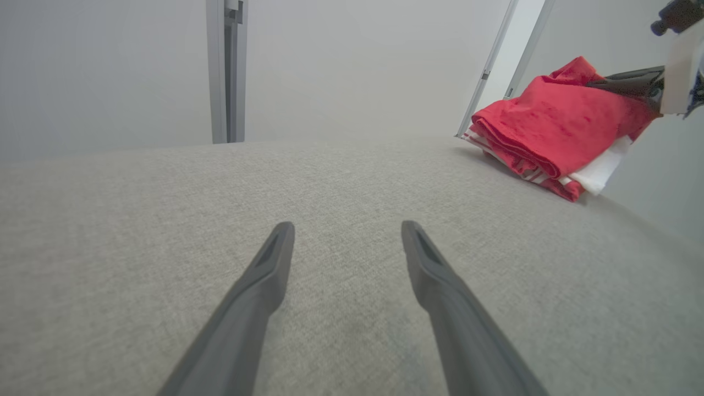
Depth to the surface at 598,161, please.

The surface at 598,161 sits 32.1 cm from the camera.

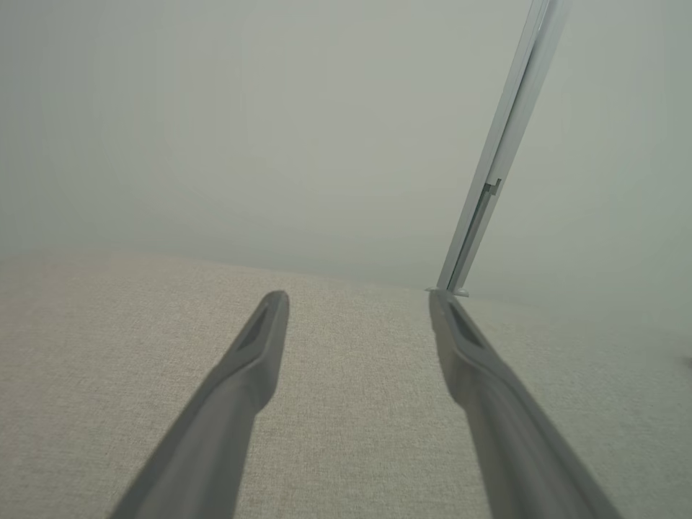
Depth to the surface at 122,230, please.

The surface at 122,230 sits 70.7 cm from the camera.

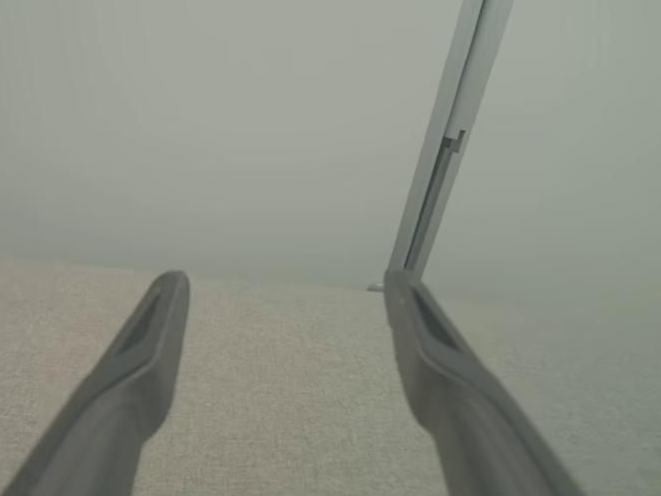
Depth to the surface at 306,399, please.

The surface at 306,399 sits 32.7 cm from the camera.

